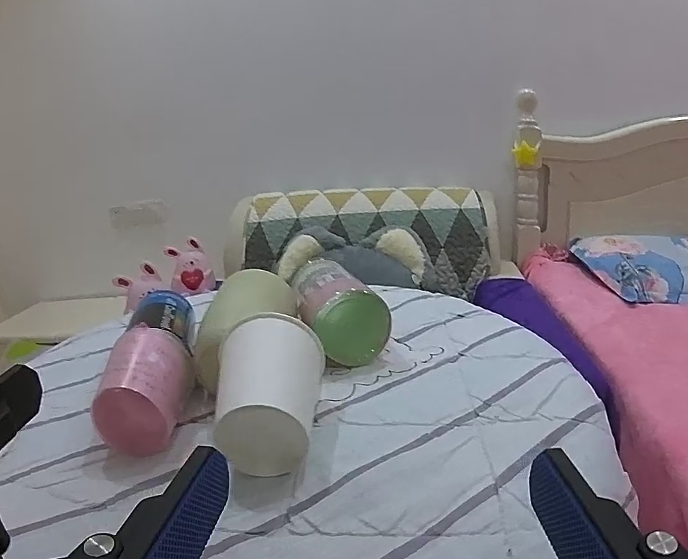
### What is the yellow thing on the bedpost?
A star-shaped decoration

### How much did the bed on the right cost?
I can't tell its price from the photo.

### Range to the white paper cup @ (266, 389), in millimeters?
around 228 millimetres

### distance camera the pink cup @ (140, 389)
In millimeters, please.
around 243 millimetres

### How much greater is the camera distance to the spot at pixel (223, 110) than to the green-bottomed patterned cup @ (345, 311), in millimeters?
around 969 millimetres

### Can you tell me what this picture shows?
Several cups lie together on a table with a striped white cloth, with a patterned backrest behind it and a bed with pink bedding to the right.

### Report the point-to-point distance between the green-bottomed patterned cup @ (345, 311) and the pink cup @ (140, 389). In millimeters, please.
around 166 millimetres

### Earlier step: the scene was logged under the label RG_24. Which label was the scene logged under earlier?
The scene was logged under the label RG_24.

